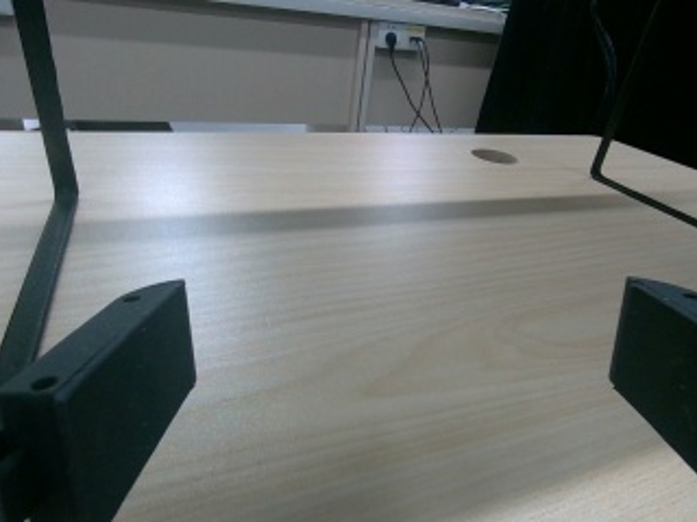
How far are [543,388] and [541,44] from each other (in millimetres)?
1502

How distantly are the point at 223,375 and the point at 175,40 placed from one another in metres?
1.532

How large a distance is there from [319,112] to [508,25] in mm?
704

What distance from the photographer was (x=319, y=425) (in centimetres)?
20.2

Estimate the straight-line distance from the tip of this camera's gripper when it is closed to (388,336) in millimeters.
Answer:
152

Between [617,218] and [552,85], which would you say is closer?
[617,218]

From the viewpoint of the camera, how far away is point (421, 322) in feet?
0.905

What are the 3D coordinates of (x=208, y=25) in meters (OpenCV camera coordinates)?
(-0.437, -0.736, 1.482)

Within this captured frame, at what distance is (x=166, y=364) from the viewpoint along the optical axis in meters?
0.082

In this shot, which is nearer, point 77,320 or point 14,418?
point 14,418

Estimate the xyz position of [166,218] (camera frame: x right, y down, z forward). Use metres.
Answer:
(-0.136, -0.032, 0.357)

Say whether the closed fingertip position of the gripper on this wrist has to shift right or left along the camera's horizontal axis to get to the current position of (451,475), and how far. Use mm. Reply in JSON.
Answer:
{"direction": "right", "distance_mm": 28}

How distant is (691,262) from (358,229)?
29.4cm

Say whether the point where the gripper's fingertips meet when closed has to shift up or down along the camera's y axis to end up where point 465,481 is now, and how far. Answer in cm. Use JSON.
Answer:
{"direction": "down", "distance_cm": 7.9}

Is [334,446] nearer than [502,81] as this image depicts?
Yes

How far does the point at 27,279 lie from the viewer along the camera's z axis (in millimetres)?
267

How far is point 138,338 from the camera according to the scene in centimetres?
7.4

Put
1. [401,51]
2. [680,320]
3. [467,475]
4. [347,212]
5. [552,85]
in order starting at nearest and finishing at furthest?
[680,320] < [467,475] < [347,212] < [552,85] < [401,51]

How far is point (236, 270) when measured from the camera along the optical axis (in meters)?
0.303

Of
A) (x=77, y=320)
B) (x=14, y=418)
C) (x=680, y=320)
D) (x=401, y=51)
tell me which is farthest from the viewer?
(x=401, y=51)

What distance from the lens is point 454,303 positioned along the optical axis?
0.981ft

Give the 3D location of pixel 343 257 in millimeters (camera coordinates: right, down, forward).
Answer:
(-4, -2, 334)

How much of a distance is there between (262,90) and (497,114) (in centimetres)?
81.0

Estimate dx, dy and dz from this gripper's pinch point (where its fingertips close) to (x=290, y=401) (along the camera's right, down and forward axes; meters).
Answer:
(-0.039, 0.055, 0.098)

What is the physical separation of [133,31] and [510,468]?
1619 millimetres

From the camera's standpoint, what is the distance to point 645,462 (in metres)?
0.202

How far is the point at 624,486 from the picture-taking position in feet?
0.622
